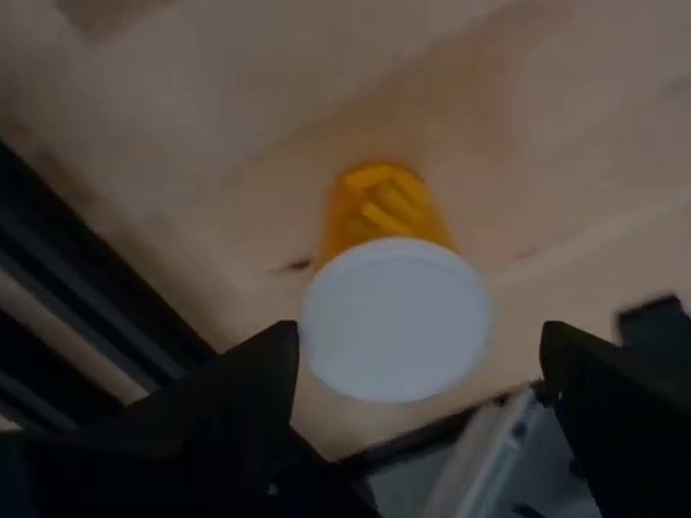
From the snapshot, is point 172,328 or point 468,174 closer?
point 468,174

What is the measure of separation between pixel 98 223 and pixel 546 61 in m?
0.157

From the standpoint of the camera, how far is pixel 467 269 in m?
0.105

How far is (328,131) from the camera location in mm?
150

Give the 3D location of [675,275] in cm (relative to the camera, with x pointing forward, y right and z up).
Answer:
(17.7, 13.4, -0.7)

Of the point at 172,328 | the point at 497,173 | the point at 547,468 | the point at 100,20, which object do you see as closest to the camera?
the point at 100,20

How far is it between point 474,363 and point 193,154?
0.109 meters

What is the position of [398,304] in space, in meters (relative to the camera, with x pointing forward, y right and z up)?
(0.106, 0.012, -0.010)

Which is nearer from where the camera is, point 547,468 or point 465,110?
point 465,110

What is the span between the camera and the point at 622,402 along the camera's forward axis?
2.87 inches

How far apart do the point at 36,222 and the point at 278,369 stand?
0.108 meters

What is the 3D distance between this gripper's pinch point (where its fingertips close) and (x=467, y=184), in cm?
7.2

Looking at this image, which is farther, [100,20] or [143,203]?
[143,203]

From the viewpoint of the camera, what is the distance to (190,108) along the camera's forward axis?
147mm

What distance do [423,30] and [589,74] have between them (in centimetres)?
5.4

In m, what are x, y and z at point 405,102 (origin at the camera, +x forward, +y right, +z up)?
(0.145, 0.019, 0.049)

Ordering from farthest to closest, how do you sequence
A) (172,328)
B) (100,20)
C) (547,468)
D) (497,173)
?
(547,468) → (172,328) → (497,173) → (100,20)

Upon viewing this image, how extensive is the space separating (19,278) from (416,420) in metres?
0.169

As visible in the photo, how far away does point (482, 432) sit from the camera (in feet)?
0.680

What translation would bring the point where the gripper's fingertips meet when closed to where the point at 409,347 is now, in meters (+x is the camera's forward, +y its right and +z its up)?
(0.003, -0.004, -0.001)

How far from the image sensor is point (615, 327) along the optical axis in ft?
0.625

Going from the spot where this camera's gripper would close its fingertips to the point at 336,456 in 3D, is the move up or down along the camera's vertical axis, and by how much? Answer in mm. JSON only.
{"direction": "down", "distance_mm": 80}

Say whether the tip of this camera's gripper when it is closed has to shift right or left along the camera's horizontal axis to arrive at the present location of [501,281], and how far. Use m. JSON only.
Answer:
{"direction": "right", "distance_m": 0.043}

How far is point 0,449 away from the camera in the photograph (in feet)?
0.116

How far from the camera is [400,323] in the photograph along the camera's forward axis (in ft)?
0.355

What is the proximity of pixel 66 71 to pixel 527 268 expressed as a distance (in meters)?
0.166

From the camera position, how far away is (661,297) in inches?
7.19
